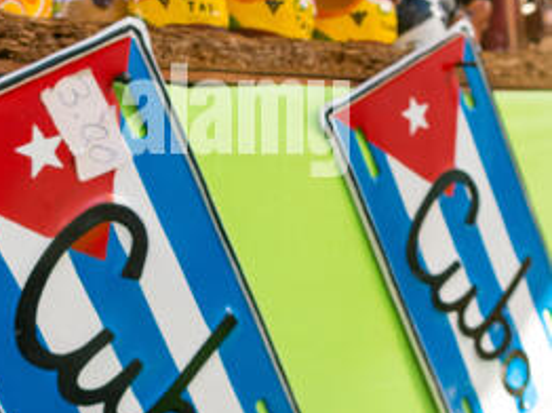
Camera distance of the price tag at column 87, row 125?
a. 807 millimetres
b. 2418 millimetres
c. 466 millimetres
d. 1397 millimetres
-> a
Camera-to-spot at pixel column 121, row 38 range?
a. 822 millimetres
b. 1495 millimetres
-> a
Determine whether the spot at pixel column 262, row 253 is positioned at a distance of less than 2000 millimetres from the camera.
a. Yes
b. No
-> a
From where this photo was taken, how far away is the spot at pixel column 272, row 95?
a. 2351 millimetres
b. 3779 millimetres
c. 910 millimetres
d. 1463 millimetres
-> c
What's the z-distance of the spot at pixel column 119, row 340 from the camera?
a. 803 millimetres
b. 549 millimetres
c. 1715 millimetres
d. 1173 millimetres
-> a
Can you measure the spot at pixel column 272, row 95 to the price tag at column 87, row 125?
a. 74 millimetres
b. 157 millimetres
-> b
